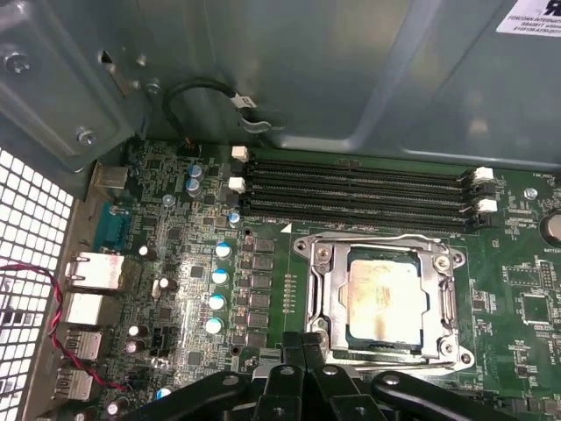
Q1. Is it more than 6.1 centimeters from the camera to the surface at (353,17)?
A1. yes

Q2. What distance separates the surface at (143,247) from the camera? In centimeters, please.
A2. 19.0

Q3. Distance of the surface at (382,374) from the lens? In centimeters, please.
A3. 11.1

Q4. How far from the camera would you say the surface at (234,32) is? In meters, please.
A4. 0.143

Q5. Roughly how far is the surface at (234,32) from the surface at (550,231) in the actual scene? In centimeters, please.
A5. 21.3

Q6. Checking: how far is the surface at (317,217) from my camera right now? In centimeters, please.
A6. 21.0

